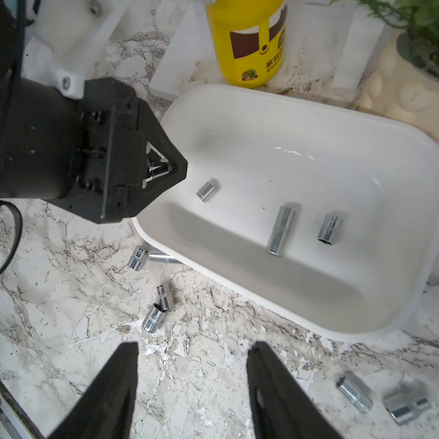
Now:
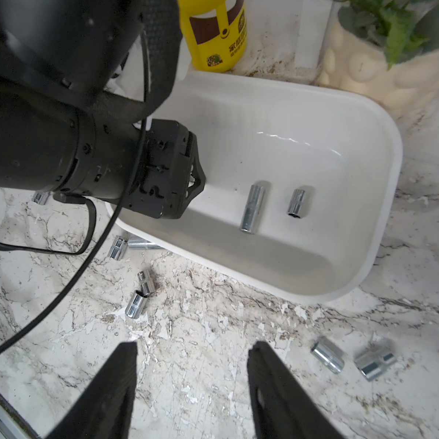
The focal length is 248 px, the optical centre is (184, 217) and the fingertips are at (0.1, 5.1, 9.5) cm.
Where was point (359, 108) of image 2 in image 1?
[406, 138]
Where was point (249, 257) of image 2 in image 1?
[274, 280]
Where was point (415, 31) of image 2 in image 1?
out of view
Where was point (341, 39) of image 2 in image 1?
[392, 66]
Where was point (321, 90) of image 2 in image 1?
[363, 115]
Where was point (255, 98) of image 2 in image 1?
[289, 117]
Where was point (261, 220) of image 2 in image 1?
[289, 243]
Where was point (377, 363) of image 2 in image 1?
[409, 407]
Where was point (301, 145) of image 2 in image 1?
[337, 169]
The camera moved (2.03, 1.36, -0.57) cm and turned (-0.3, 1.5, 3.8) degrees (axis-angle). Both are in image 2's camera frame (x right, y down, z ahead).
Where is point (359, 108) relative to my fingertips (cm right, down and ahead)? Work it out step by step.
Same point in image 1: (406, 138)
Lens distortion: small
With the camera's turn undone = (406, 138) rotated by (0.3, -1.5, -3.8) degrees = (389, 124)
Parallax in x = 389 − 359 = 30 px
Pixels from centre = 389 − 184 = 205 px
Depth = (focal length × move right − pixels from centre × move ahead) ÷ parallax = (248 × 2.03 − 205 × (-0.57)) ÷ 30 = (503.44 − (-116.85)) ÷ 30 = 620.29 ÷ 30 = 20.7 cm
Right of the camera ≈ 14.6 cm
Down from the camera ≈ -8.5 cm
From the fingertips = (right, down, depth) − fingertips = (14.6, -8.5, 20.7) − (0.1, 5.1, 9.5) = (14.5, -13.6, 11.2) cm
Between the fingers? no
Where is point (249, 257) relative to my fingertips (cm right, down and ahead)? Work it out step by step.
Same point in image 1: (274, 280)
Lens distortion: small
With the camera's turn undone = (274, 280) rotated by (0.3, -1.5, -3.8) degrees = (270, 272)
Parallax in x = 270 − 249 = 21 px
Pixels from centre = 270 − 184 = 86 px
Depth = (focal length × move right − pixels from centre × move ahead) ÷ parallax = (248 × 2.03 − 86 × (-0.57)) ÷ 21 = (503.44 − (-49.02)) ÷ 21 = 552.46 ÷ 21 = 26.3 cm
Right of the camera ≈ 6.9 cm
Down from the camera ≈ 3.9 cm
From the fingertips = (right, down, depth) − fingertips = (6.9, 3.9, 26.3) − (0.1, 5.1, 9.5) = (6.8, -1.2, 16.8) cm
Between the fingers? no
